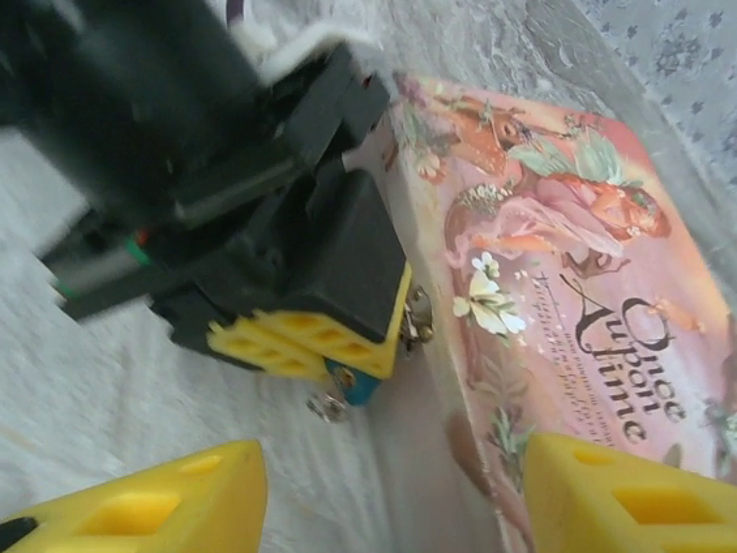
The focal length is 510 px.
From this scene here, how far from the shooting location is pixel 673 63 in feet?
1.775

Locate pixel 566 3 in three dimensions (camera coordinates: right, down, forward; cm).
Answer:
(22.8, -31.5, 56.8)

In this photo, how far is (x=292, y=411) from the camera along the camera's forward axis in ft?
0.773

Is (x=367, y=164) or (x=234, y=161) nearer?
(x=234, y=161)

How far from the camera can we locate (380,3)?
42.1 cm

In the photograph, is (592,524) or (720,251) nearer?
(592,524)

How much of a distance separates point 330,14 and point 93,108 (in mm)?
325

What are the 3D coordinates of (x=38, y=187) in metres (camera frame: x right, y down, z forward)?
(-0.153, -0.042, 0.241)

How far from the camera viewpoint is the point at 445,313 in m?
0.186

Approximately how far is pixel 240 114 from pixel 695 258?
25.5 cm

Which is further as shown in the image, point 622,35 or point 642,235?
point 622,35

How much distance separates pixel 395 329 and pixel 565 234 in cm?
12.0

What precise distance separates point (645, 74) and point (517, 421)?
54.6 centimetres

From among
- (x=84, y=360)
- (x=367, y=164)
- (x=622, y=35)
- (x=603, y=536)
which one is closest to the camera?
(x=603, y=536)

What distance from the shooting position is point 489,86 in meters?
0.424

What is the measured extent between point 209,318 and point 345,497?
12.4 centimetres

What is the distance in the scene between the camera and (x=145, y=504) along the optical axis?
7.4 cm

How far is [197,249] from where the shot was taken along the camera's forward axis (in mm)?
125

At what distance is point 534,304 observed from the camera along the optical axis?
8.06 inches

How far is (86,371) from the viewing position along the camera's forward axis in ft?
0.697

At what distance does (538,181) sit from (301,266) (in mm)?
155

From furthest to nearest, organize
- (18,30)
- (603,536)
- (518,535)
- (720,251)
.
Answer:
(720,251) → (518,535) → (18,30) → (603,536)

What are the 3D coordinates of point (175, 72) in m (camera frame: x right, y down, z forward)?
(-0.042, -0.045, 0.112)
